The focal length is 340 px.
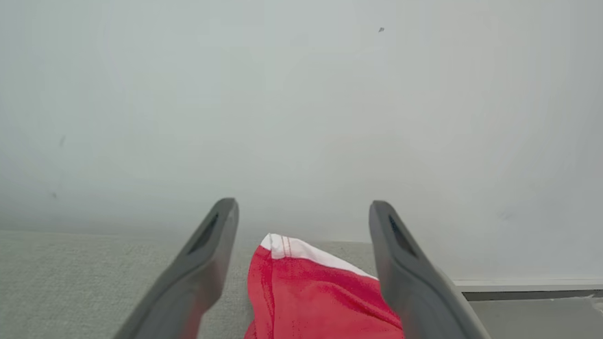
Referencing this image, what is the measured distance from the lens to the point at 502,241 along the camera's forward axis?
0.658 meters

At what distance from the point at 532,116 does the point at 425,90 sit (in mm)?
180

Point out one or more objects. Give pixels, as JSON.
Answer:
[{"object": "white band", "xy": [309, 250]}]

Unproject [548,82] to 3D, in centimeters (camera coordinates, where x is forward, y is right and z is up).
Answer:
(44.9, 34.1, 12.0)

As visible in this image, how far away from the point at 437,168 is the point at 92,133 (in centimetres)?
49.0

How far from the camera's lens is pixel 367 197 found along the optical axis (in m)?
0.544

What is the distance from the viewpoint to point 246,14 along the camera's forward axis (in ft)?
1.189

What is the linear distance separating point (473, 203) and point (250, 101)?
0.421m

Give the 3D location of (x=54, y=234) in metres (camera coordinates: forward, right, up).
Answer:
(0.334, -0.244, -0.064)

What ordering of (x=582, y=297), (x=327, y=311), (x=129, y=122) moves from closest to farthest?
(x=327, y=311) → (x=129, y=122) → (x=582, y=297)

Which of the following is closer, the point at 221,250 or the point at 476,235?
the point at 221,250

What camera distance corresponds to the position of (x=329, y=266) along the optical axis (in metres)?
0.298

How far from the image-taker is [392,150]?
0.493 meters

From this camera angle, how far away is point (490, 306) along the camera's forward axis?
2.534ft

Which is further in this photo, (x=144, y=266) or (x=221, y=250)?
(x=144, y=266)

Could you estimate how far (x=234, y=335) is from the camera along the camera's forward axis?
0.276 meters

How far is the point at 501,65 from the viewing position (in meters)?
0.428

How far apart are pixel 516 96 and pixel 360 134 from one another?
0.224m
